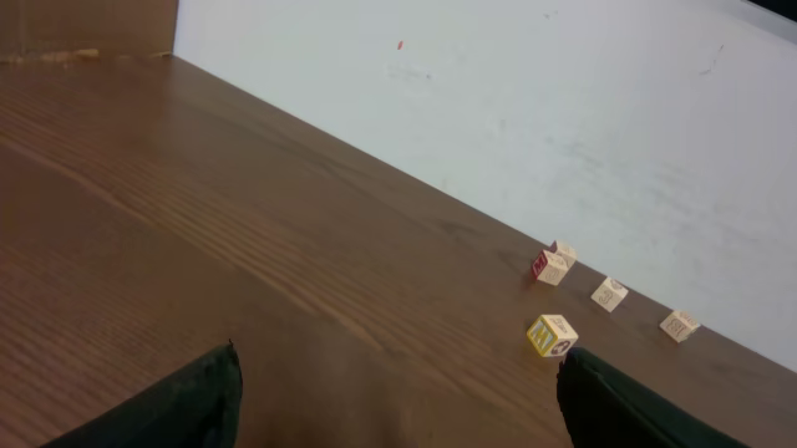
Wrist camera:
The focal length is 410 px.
Tell me the distance from the viewpoint to the block near (552, 335).
39.2 centimeters
How far sideways must you move the gripper to be aligned with the block near (552, 335)?
right 14.6 centimeters
